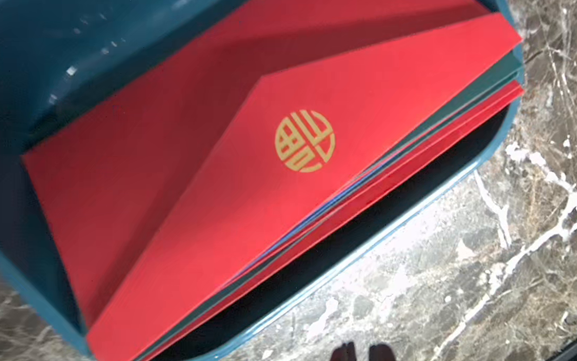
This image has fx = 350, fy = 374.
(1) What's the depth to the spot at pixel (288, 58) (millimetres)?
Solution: The spot at pixel (288, 58) sits about 174 millimetres away.
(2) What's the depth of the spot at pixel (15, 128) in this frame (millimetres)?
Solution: Around 202 millimetres.
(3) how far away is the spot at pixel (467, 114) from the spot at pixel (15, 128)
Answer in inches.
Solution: Approximately 8.7 inches.
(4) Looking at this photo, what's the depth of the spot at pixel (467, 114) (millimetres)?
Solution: Maybe 156 millimetres.
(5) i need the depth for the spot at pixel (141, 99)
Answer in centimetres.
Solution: Approximately 19.1 centimetres.
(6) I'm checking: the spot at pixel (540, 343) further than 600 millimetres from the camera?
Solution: nope
